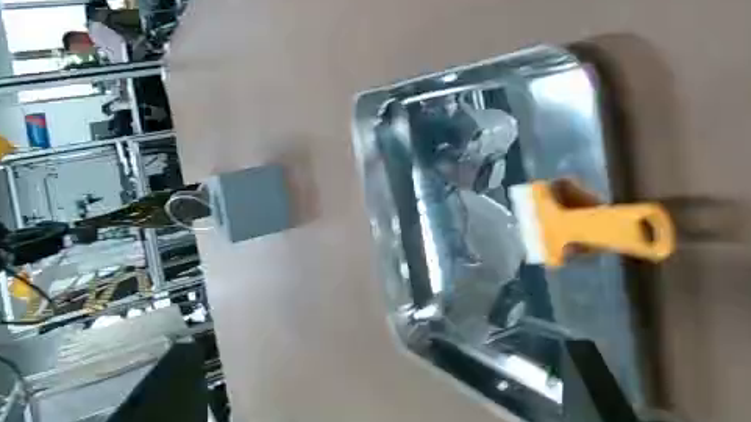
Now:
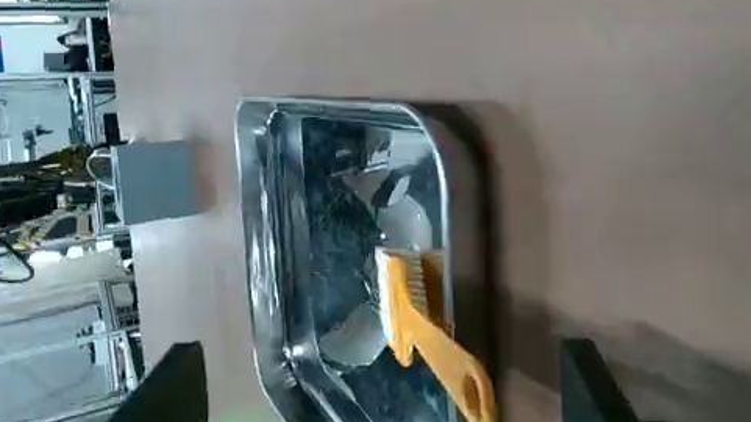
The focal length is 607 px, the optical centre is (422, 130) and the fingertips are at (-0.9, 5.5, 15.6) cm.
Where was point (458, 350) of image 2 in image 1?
[624, 208]
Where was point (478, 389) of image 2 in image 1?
[651, 223]
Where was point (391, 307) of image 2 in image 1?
[534, 226]
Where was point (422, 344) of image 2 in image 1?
[578, 232]
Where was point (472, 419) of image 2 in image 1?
[644, 249]
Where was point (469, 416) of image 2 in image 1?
[640, 250]
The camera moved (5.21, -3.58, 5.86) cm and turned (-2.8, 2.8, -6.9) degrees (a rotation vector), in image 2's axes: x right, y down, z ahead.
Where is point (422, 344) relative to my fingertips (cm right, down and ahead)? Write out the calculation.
Same point in image 1: (578, 232)
Lens distortion: small
With the camera's turn undone = (578, 232) rotated by (2.8, -2.8, 6.9) degrees = (534, 217)
Parallax in y = 217 - 344 = -127 px
Pixels from centre = 217 - 130 = 87 px
Depth = (focal length · move down - pixels from centre · move ahead) / parallax = (607 · (-3.58) - 87 · 5.86) / (-127) = (-2173.06 - 509.82) / (-127) = -2682.88 / (-127) = 21.1 cm
Right of the camera = (x - centre x) · depth / focal length = (422 - 422) · 21.1 / 607 = 0.0 cm
Down from the camera = (y - centre y) · depth / focal length = (344 - 130) · 21.1 / 607 = 7.4 cm
Offset = (right, down, depth) - fingertips = (0.0, 7.4, 21.1) - (-0.9, 5.5, 15.6) = (0.9, 1.9, 5.5) cm
Would the fingertips close on that exact spot? no
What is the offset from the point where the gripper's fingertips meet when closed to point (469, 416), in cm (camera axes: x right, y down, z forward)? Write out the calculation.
Same point in image 1: (640, 250)
Lens distortion: small
With the camera's turn undone = (640, 250) rotated by (2.8, -2.8, 6.9) degrees = (592, 241)
Parallax in y = 241 - 416 = -175 px
Pixels from centre = 241 - 130 = 111 px
Depth = (focal length · move down - pixels from centre · move ahead) / parallax = (607 · (-3.58) - 111 · 5.86) / (-175) = (-2173.06 - 650.46) / (-175) = -2823.52 / (-175) = 16.1 cm
Right of the camera = (x - centre x) · depth / focal length = (469 - 422) · 16.1 / 607 = 1.2 cm
Down from the camera = (y - centre y) · depth / focal length = (416 - 130) · 16.1 / 607 = 7.6 cm
Offset = (right, down, depth) - fingertips = (1.2, 7.6, 16.1) - (-0.9, 5.5, 15.6) = (2.1, 2.1, 0.5) cm
Would the fingertips close on that exact spot? no
